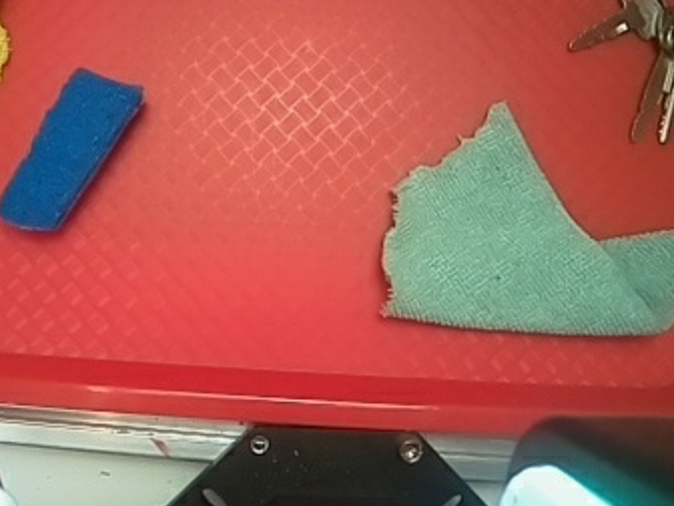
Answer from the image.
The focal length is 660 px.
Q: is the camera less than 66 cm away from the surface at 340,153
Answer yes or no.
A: Yes.
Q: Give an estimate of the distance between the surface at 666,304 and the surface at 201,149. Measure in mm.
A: I get 217 mm.
